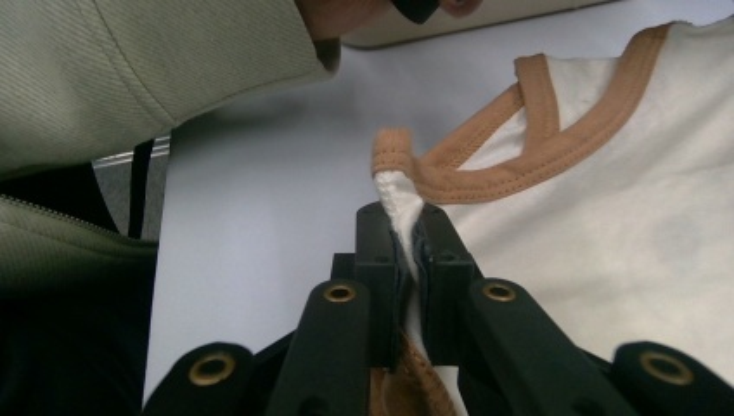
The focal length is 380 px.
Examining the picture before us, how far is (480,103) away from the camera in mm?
220

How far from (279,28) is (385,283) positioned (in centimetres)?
11.1

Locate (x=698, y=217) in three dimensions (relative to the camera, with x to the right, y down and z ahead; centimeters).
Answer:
(15.1, 0.5, 17.0)

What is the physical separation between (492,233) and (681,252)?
8.3 cm

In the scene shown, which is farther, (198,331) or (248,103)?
(248,103)

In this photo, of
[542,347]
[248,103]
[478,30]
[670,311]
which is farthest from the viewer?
[478,30]

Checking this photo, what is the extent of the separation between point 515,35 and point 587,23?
5.4 cm

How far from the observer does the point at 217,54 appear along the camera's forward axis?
0.146 meters

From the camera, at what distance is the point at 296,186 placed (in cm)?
19.1

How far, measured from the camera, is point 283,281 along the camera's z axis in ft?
0.525

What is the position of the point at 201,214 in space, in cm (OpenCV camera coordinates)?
(-8.1, 0.3, 18.4)

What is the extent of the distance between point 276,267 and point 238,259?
1.9 centimetres

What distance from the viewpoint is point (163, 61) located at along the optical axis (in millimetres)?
144

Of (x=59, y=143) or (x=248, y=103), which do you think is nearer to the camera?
(x=59, y=143)

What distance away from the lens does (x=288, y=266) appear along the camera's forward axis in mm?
164

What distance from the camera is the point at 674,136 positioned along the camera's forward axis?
0.176 m

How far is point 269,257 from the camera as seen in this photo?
16.8 centimetres
